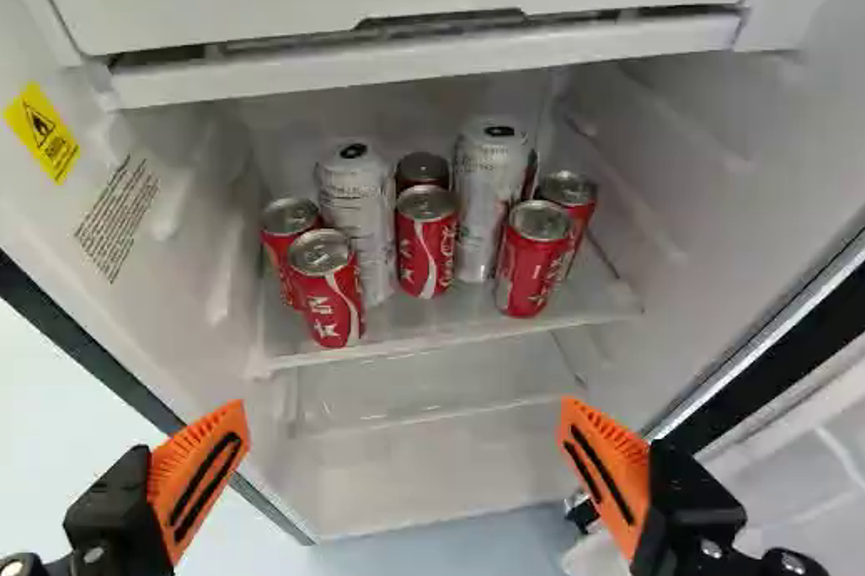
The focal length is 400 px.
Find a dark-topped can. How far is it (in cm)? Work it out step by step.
Position in the image: (533, 247)
Edge pixels: (515, 315), (546, 201)
Size in pixels = √((546 − 515)² + (315 − 201)²) = 118 px
True size ≈ 10.8 cm
Depth = focal length × true size / size in pixels = 400 × 10.8 / 118 = 36.6 cm
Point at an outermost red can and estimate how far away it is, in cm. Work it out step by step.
Position in the image: (426, 212)
Edge pixels: (426, 186), (426, 298)
Size in pixels = 298 − 186 = 112 px
True size ≈ 10.7 cm
Depth = focal length × true size / size in pixels = 400 × 10.7 / 112 = 38.2 cm
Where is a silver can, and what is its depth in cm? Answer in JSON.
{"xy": [493, 147], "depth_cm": 32.1}
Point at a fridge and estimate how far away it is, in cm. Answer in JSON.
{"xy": [451, 12], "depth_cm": 18.8}
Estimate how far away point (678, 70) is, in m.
0.311
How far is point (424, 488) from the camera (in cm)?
65.5
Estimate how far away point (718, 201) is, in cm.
29.7
